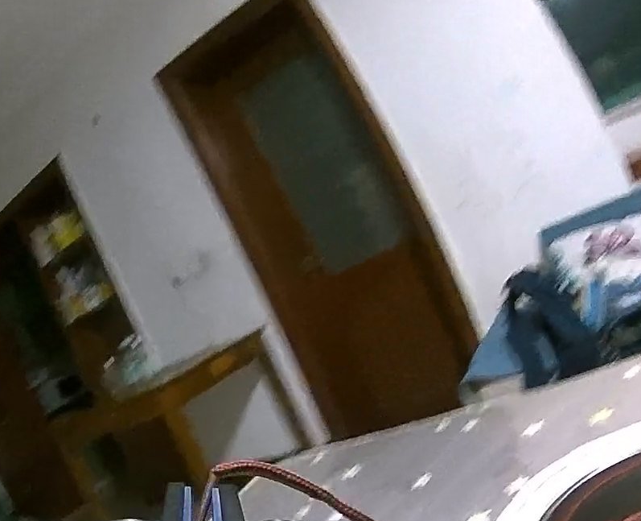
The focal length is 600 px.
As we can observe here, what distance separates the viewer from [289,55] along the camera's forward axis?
8.570 ft

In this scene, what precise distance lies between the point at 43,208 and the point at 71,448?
62.21 inches

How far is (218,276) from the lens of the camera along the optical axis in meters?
2.72

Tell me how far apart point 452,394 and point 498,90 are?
4.218 ft

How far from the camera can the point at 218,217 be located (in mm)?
2662

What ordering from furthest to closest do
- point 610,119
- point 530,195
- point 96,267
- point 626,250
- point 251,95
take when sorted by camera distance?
point 96,267, point 251,95, point 610,119, point 530,195, point 626,250

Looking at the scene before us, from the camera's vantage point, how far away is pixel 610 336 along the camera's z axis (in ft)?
4.32

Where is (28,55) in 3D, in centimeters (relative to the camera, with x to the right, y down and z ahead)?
(-146.1, -113.3, 275.7)

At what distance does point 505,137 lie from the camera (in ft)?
6.86

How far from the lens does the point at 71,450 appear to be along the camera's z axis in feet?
7.49

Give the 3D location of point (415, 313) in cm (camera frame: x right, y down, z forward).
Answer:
(41.4, 22.0, 257.3)

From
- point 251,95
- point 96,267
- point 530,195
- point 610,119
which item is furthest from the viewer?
point 96,267

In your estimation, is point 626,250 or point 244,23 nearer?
point 626,250

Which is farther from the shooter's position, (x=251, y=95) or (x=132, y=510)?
(x=132, y=510)

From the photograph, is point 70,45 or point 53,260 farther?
point 53,260

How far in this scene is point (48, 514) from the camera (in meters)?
3.62

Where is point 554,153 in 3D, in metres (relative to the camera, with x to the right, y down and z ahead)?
(0.851, -0.401, 2.026)

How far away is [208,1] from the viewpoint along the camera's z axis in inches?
96.53

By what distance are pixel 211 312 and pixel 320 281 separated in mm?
529

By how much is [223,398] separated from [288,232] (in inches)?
33.68

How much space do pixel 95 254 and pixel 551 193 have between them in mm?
2353

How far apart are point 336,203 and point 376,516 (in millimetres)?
2208

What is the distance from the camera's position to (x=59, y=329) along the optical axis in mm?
3581
